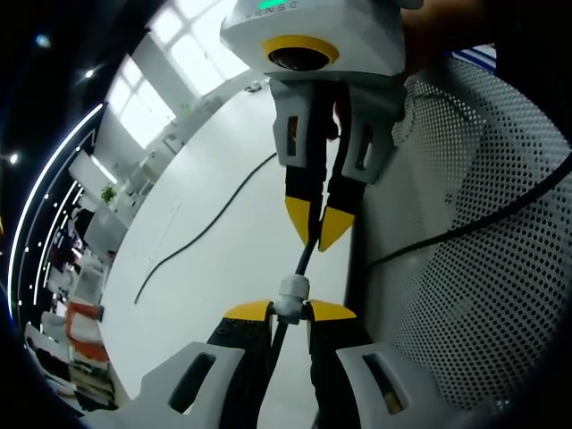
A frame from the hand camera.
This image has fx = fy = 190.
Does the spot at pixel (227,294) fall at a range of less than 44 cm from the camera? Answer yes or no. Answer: yes
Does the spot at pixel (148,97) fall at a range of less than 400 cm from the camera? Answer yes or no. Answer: yes
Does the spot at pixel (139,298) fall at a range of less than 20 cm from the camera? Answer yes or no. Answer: no
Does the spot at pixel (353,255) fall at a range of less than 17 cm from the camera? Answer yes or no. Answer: no
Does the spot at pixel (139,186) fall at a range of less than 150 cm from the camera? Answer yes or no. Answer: no
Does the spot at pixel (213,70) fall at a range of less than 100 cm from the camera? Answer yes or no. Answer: no
